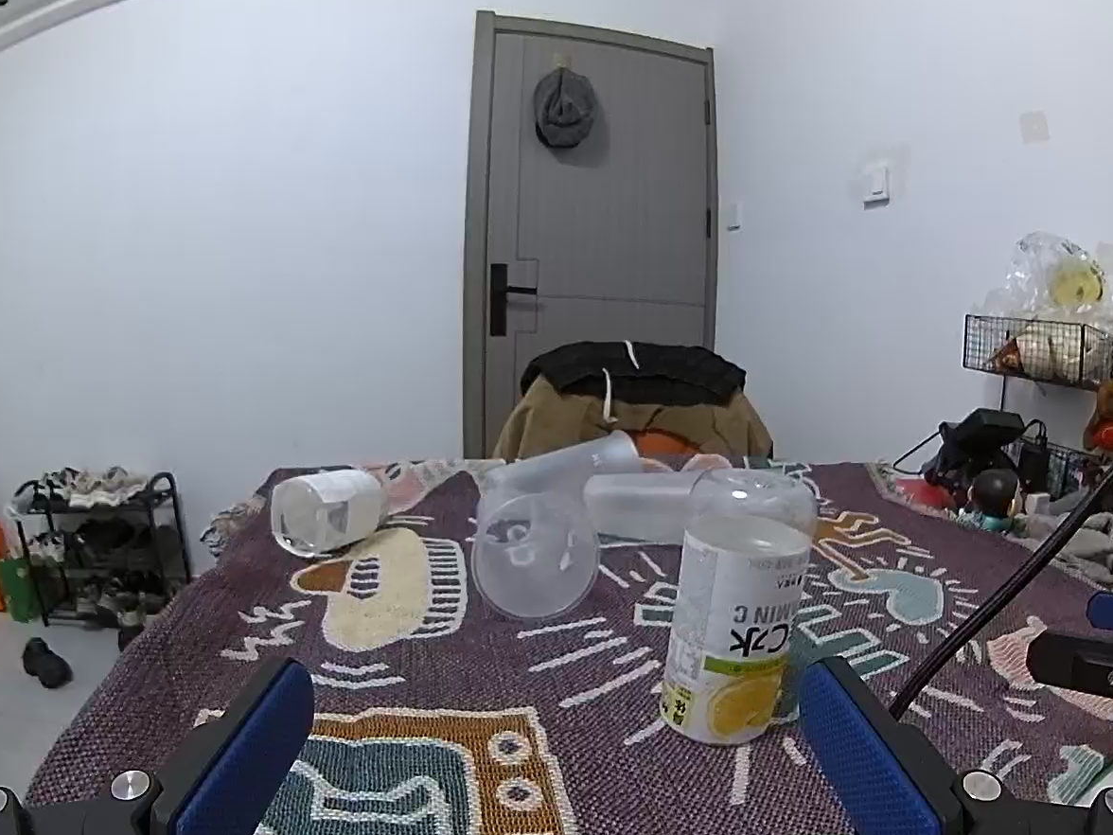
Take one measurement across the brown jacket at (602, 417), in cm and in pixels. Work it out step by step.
Actual size ≈ 55.4 cm
Opposite edges: (508, 418), (758, 416)
Size in pixels = √((758 - 508)² + (418 - 416)²) = 250 px
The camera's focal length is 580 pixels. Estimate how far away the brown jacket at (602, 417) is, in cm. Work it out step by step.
Depth = focal length · actual size / size in pixels = 580 · 55.4 / 250 = 128.5 cm
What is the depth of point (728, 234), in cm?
183.1
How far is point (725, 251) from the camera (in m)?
1.863
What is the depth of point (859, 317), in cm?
125.7
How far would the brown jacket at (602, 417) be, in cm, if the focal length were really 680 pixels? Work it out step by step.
Depth = focal length · actual size / size in pixels = 680 · 55.4 / 250 = 150.7 cm
